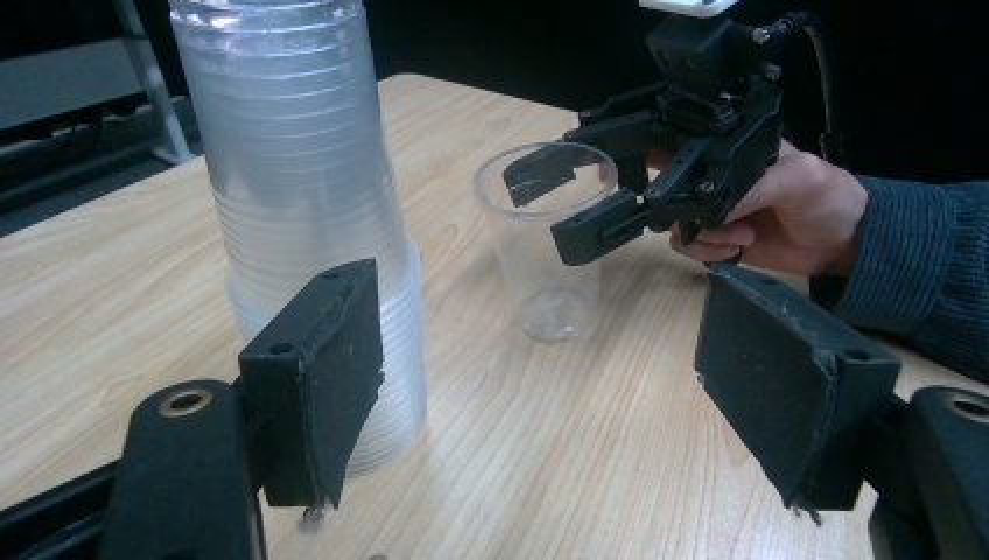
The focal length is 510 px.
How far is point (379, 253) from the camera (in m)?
0.17
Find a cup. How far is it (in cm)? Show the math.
Location: (544, 180)
Endpoints: (545, 143), (545, 339)
Apparent size = 339 - 143 = 196 px
Real size ~ 10.9 cm
Depth = focal length * real size / apparent size = 510 * 10.9 / 196 = 28.4 cm
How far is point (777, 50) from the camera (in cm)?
22.8
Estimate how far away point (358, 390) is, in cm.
8.7
